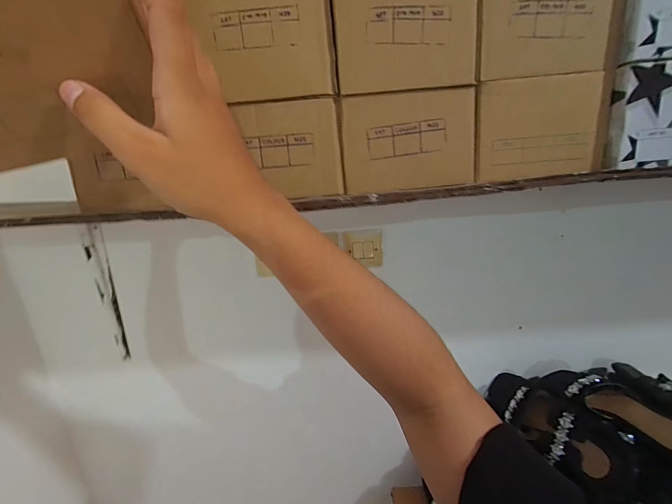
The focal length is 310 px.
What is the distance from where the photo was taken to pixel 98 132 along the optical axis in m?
0.156

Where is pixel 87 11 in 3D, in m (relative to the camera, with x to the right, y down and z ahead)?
(-0.119, -0.114, 0.148)

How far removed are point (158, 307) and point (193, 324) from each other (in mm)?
78

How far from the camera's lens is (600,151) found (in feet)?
1.081

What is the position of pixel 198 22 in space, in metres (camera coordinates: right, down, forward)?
(-0.125, -0.208, 0.281)

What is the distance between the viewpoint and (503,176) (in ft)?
1.083

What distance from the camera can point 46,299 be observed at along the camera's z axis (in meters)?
0.682

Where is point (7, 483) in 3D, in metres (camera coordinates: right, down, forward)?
(-0.656, 0.462, 0.617)

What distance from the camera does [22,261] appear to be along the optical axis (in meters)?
0.643

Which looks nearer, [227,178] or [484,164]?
[227,178]

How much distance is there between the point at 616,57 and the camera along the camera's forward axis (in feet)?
0.991

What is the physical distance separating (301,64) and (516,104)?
0.987 ft

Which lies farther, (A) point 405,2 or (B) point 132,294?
(B) point 132,294

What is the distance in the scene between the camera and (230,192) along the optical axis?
0.592ft

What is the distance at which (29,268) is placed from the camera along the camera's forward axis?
65.1cm

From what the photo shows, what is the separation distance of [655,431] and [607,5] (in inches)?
25.04

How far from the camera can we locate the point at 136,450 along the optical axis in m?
0.895

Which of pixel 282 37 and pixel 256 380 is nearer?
pixel 282 37

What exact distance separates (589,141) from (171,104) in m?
0.396

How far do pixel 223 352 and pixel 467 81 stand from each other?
67.9 centimetres

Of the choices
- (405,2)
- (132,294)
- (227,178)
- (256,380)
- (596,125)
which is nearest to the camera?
(227,178)

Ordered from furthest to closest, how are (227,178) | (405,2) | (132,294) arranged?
(132,294) > (405,2) > (227,178)

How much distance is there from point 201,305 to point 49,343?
1.159ft
